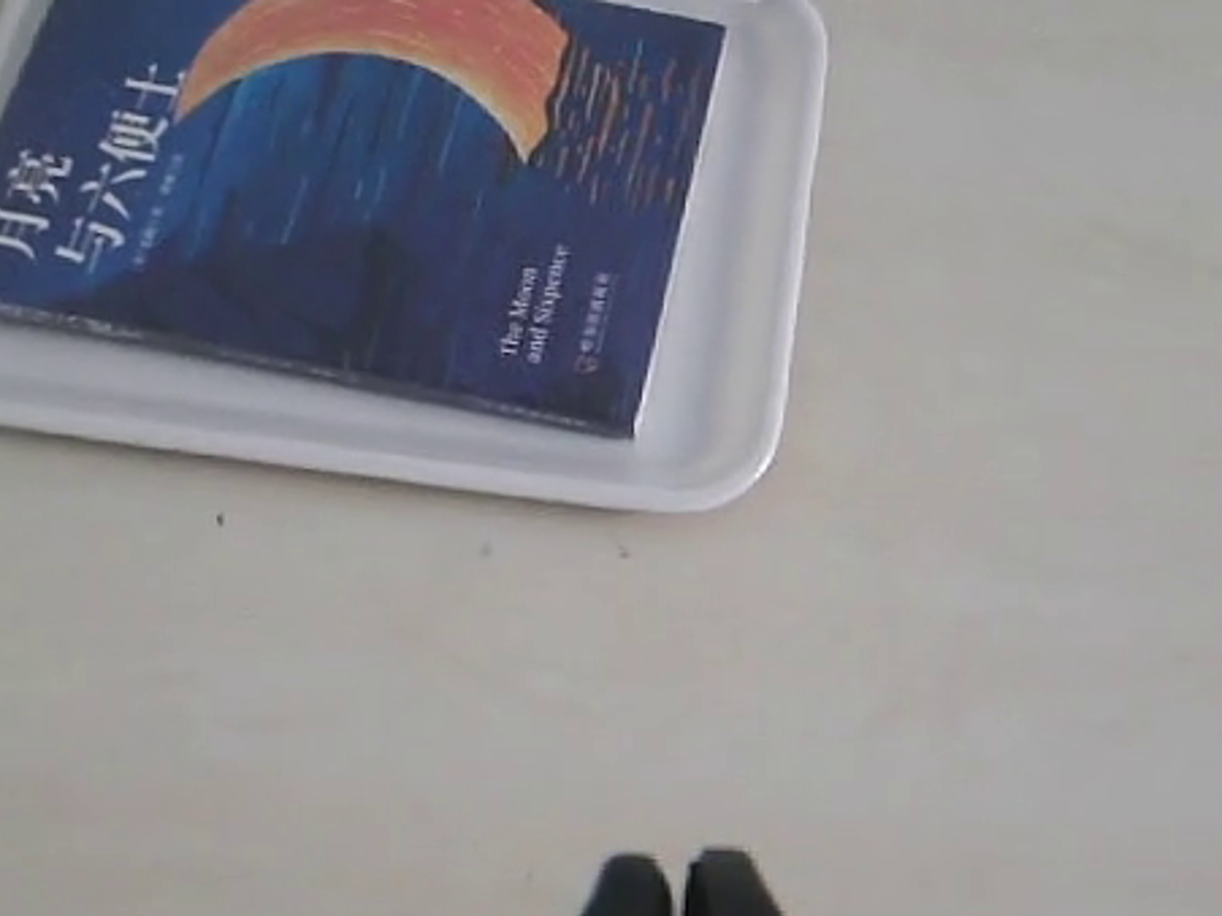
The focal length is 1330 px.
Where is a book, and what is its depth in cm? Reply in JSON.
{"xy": [396, 196], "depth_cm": 40.2}
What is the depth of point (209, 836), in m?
0.353
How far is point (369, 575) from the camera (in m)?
0.378
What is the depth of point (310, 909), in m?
0.346
